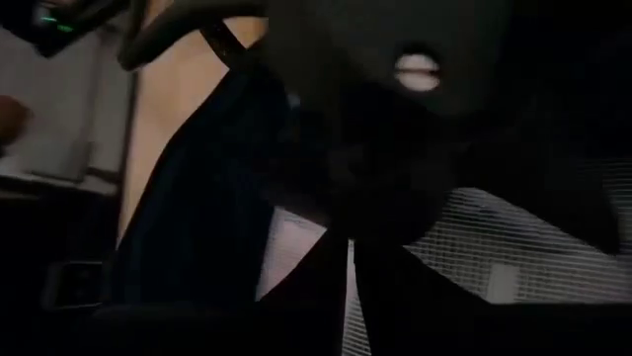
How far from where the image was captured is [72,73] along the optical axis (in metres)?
0.505

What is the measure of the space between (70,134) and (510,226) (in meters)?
0.553

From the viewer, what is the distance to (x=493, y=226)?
7.90 inches

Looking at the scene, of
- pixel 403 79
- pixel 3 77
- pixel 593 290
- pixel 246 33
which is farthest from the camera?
pixel 3 77

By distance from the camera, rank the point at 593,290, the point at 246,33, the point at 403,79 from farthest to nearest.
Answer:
the point at 246,33
the point at 593,290
the point at 403,79

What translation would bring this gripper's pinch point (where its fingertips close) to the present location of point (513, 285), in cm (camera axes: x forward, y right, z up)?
(8.0, 10.5, -4.4)

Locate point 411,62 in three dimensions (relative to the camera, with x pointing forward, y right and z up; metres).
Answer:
(0.064, 0.019, 0.023)

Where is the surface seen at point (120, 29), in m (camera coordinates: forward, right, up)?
(0.480, -0.298, 0.226)

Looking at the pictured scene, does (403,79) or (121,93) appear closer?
(403,79)

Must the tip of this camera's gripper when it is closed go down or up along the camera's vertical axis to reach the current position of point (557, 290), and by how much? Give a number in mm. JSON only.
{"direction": "down", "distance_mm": 44}

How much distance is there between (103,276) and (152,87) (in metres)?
0.231

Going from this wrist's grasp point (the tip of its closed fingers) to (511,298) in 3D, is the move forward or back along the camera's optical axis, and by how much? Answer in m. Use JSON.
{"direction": "forward", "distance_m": 0.078}

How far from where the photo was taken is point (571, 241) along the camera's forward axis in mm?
182

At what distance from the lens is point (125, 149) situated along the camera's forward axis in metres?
0.394

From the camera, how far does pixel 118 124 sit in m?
0.417

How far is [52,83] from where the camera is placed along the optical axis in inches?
20.57

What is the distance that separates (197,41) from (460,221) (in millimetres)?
358

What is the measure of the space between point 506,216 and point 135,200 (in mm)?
362

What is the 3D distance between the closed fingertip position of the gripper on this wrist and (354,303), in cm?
13.0

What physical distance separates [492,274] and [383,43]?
0.598ft

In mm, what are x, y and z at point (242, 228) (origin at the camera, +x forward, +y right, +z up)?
(292, -69, -45)

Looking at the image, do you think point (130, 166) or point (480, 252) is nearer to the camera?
point (480, 252)

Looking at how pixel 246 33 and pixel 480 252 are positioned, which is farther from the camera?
pixel 246 33

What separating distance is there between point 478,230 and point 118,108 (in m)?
0.451

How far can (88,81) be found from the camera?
479mm

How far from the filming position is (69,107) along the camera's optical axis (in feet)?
1.582

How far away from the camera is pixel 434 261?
0.210m
